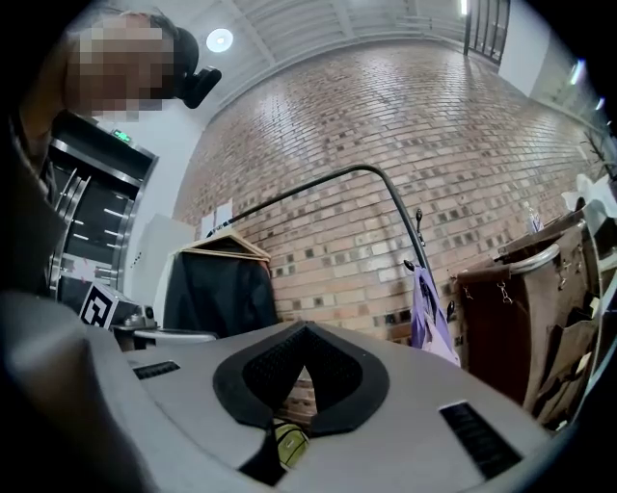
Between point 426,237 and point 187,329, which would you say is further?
point 426,237

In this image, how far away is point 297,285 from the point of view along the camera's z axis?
29.00 inches

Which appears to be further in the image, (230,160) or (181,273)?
(230,160)

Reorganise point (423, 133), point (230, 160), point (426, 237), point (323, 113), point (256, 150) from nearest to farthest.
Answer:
point (426, 237)
point (423, 133)
point (323, 113)
point (256, 150)
point (230, 160)

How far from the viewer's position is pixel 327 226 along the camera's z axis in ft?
2.45

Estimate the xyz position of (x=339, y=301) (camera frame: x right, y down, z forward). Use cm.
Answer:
(14.7, 25.7, 64.1)

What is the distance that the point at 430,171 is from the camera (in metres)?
0.60

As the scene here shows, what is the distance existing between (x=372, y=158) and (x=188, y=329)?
3.991ft

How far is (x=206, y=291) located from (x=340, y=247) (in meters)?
0.64

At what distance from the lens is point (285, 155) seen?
1.00 metres

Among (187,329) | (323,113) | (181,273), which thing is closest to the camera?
(187,329)

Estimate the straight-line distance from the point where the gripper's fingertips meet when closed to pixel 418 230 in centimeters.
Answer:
46.3

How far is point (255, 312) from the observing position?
0.62 metres

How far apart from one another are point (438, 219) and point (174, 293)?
118.0cm

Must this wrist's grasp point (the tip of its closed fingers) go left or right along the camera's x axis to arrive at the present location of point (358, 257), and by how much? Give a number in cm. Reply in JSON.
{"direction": "right", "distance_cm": 24.1}

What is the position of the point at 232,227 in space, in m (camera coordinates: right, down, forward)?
(-0.568, -0.141, 1.027)

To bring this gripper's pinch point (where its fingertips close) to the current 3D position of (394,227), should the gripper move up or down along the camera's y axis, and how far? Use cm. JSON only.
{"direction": "up", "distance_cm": 14.0}

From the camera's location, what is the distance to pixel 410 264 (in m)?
0.37

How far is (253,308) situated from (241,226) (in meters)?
0.61

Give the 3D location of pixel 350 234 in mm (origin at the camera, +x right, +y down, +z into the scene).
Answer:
(207, -58, 694)

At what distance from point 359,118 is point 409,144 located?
445 millimetres

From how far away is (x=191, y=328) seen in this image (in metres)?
0.42

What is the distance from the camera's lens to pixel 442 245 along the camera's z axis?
0.52m

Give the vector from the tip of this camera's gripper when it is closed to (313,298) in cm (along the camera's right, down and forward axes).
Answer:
(3.6, 20.1, 58.4)

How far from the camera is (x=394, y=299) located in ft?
1.82

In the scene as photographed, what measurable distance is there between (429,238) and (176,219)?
255.4 centimetres

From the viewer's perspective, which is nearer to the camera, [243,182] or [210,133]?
[243,182]
